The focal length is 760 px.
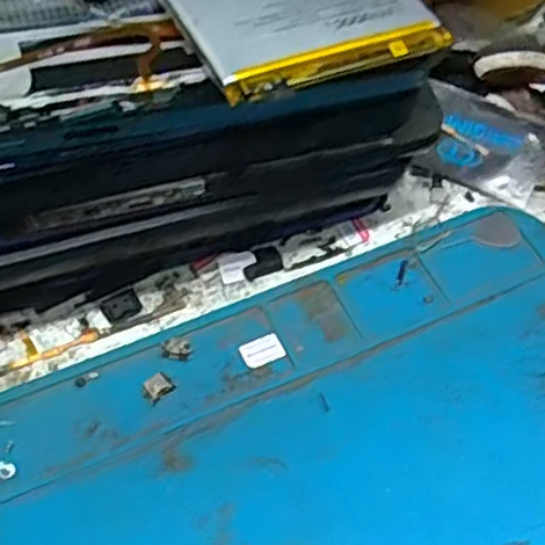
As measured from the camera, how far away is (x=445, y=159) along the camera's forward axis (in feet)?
0.922

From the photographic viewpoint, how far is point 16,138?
0.189 meters

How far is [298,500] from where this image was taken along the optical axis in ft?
0.677

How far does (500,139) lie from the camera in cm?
28.3

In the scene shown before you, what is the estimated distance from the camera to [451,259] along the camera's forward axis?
0.833 feet

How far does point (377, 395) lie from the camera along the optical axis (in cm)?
22.4

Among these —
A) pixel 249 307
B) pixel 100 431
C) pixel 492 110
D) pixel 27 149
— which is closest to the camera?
pixel 27 149

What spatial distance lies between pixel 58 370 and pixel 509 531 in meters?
0.141

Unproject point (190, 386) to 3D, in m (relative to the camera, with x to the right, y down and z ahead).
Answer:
(-0.024, 0.034, 0.227)

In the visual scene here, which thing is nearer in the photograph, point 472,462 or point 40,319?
point 472,462

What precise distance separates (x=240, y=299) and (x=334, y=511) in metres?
0.077

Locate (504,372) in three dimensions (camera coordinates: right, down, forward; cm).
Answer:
(7.2, 3.1, 22.8)

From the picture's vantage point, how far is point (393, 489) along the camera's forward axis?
8.15 inches

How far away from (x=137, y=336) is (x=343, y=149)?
8.6 centimetres

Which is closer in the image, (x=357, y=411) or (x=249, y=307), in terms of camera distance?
(x=357, y=411)

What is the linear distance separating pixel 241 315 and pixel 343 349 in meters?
0.034

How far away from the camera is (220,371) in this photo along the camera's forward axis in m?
0.230

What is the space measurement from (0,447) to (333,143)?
13.0cm

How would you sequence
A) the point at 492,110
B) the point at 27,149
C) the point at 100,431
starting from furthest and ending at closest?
1. the point at 492,110
2. the point at 100,431
3. the point at 27,149

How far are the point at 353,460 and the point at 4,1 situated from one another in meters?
0.151

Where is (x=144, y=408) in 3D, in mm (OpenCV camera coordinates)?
(-37, 40, 223)

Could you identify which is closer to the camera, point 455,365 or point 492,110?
point 455,365

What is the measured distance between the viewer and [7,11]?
0.679 ft
